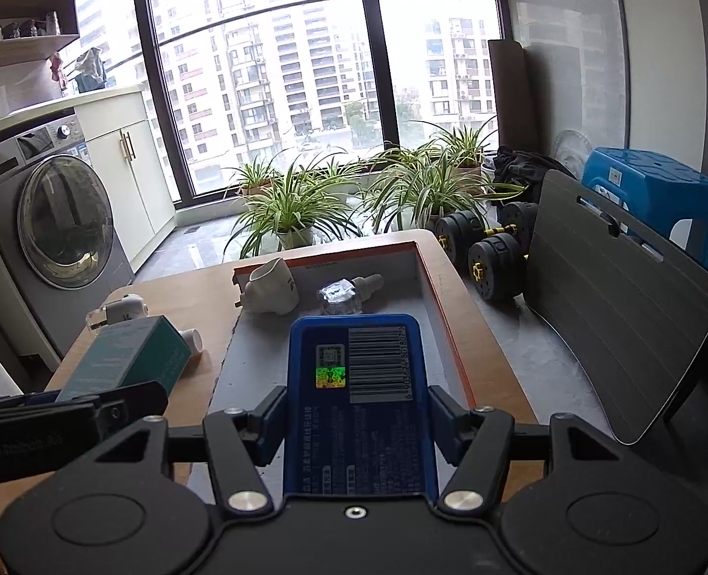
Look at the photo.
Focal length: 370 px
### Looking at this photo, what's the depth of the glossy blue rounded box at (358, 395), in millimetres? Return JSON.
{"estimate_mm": 126}

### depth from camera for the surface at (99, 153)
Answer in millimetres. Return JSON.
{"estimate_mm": 1233}

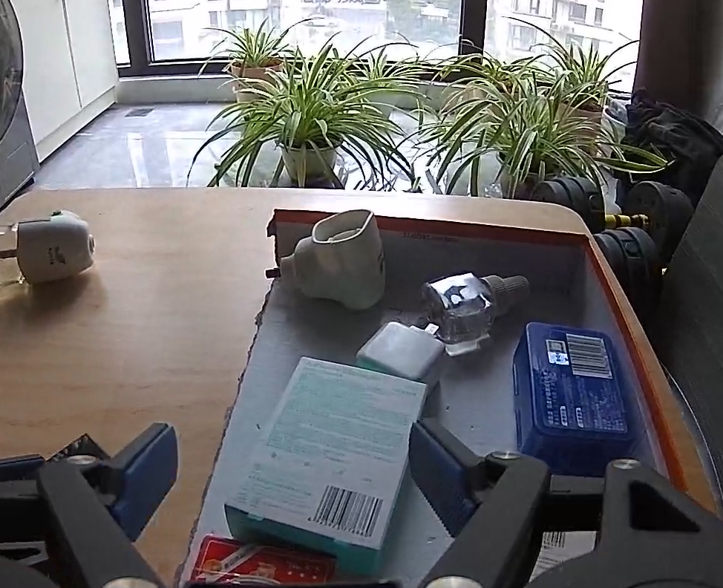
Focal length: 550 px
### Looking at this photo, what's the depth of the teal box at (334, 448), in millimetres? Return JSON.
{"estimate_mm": 244}

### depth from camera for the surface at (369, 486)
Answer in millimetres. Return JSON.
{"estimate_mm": 228}

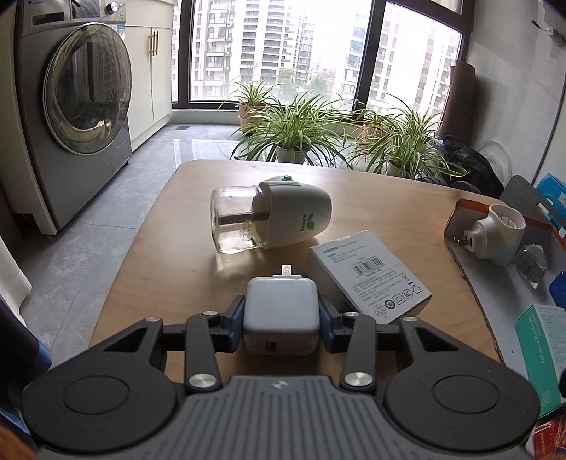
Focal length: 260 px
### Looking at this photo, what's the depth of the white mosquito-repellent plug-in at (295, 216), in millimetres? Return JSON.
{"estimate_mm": 190}

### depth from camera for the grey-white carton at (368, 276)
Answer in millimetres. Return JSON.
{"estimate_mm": 165}

